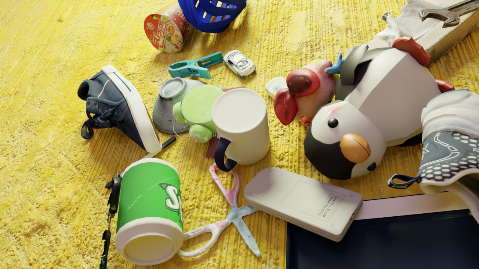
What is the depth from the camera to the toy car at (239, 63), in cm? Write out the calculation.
Edge pixels: (226, 53), (251, 73)
Physical span parallel to the image plane ~ 6.4 cm
Apparent span = sqrt((251 - 226)**2 + (73 - 53)**2) = 32 px
Focal length ~ 340 px
Distance = focal length * physical span / apparent span = 340 * 6.4 / 32 = 68.0 cm
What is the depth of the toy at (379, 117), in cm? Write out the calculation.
Edge pixels: (417, 43), (331, 179)
Physical span parallel to the image plane ~ 22.0 cm
Apparent span = sqrt((417 - 331)**2 + (179 - 43)**2) = 161 px
Distance = focal length * physical span / apparent span = 340 * 22.0 / 161 = 46.5 cm
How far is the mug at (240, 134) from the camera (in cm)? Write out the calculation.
Edge pixels: (231, 89), (231, 170)
Physical span parallel to the image plane ~ 12.1 cm
Apparent span = 170 - 89 = 81 px
Distance = focal length * physical span / apparent span = 340 * 12.1 / 81 = 50.8 cm
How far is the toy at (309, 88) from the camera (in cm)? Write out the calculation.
Edge pixels: (266, 91), (335, 91)
Physical span parallel to the image plane ~ 10.6 cm
Apparent span = 335 - 266 = 69 px
Distance = focal length * physical span / apparent span = 340 * 10.6 / 69 = 52.2 cm
